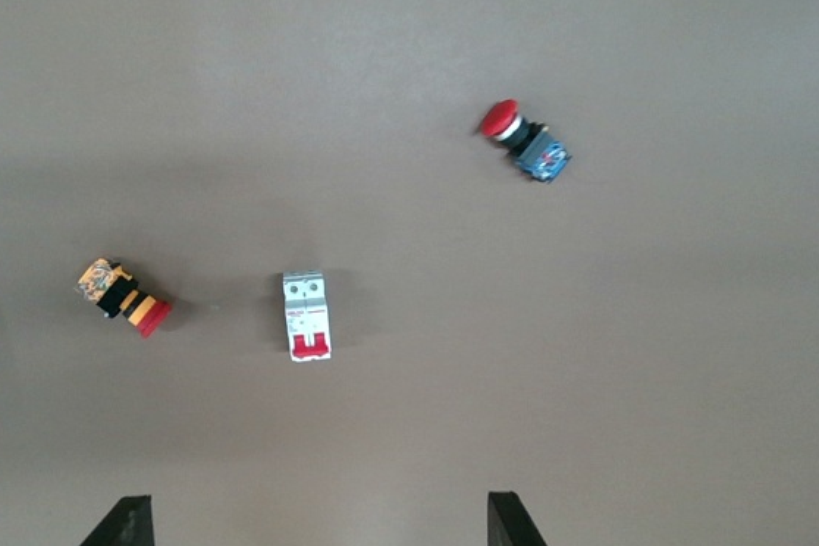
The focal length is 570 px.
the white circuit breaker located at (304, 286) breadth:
1.4 inches.
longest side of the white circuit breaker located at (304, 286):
3.1 inches.
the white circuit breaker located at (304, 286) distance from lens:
19.7 inches.
